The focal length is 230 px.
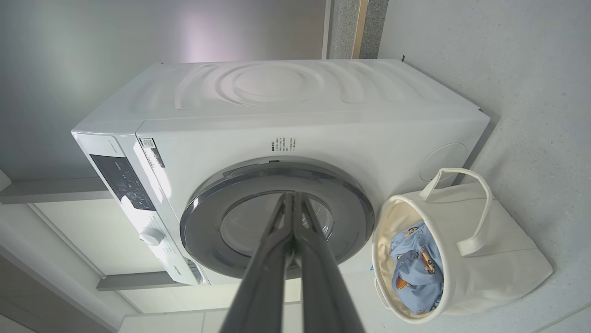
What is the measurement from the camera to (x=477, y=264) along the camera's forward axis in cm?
36.5

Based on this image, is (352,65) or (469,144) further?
(352,65)

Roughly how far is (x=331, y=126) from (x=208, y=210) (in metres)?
0.321

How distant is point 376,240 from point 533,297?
0.331 meters

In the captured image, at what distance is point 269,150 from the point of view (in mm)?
448

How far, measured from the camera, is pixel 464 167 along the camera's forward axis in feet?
1.842

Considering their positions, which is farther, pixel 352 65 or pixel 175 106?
pixel 352 65

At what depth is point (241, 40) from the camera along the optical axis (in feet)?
3.727

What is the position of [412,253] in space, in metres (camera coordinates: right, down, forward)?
(0.260, 0.191, 0.489)

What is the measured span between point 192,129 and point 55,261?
6.042 feet

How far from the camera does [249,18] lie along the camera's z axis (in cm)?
108.6

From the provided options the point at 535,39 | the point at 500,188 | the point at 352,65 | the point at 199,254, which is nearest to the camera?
the point at 535,39

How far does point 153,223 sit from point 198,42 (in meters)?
0.940

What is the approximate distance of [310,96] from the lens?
1.719 ft

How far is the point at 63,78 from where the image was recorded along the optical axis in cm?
110.0

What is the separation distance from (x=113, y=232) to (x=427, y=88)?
1.867 meters

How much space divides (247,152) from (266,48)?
3.044 feet

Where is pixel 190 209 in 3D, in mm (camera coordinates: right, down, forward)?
(-219, 94, 485)

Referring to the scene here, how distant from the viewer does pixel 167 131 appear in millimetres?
407

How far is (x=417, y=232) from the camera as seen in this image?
54.3 centimetres

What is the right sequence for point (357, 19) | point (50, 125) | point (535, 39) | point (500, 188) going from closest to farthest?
point (535, 39), point (500, 188), point (357, 19), point (50, 125)

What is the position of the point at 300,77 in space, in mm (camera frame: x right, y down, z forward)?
(21, -242, 623)

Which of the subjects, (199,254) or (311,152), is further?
(199,254)
